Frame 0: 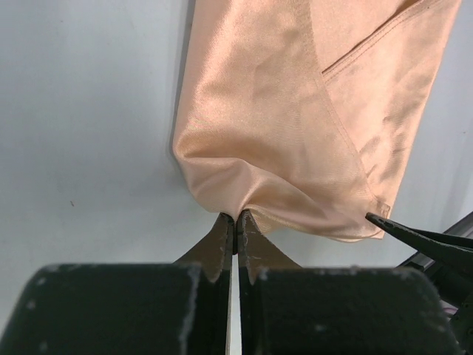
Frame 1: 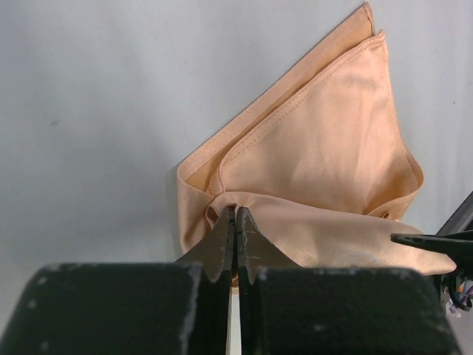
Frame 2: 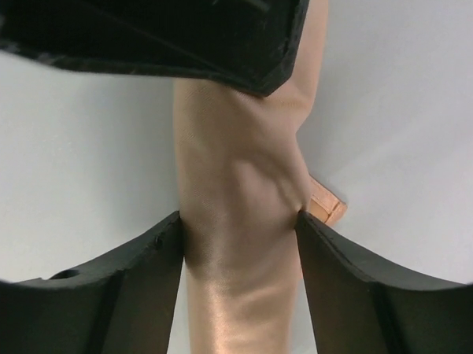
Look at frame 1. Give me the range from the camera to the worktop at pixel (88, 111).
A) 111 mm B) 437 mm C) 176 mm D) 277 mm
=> A) 111 mm
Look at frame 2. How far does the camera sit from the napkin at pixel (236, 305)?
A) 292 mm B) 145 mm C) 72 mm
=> B) 145 mm
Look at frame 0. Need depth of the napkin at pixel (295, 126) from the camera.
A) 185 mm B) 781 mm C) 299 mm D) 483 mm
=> A) 185 mm
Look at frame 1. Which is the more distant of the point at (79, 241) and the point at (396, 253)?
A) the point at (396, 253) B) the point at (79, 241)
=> A) the point at (396, 253)
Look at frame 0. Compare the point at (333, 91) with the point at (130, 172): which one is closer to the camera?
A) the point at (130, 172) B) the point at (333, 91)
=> A) the point at (130, 172)
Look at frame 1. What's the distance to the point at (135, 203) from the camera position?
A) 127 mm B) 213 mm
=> A) 127 mm
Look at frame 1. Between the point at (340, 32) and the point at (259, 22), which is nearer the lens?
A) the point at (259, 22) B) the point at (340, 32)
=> A) the point at (259, 22)
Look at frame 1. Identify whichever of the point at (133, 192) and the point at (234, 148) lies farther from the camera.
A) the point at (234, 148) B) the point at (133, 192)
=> A) the point at (234, 148)
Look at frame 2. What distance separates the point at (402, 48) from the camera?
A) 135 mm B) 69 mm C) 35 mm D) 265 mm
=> A) 135 mm
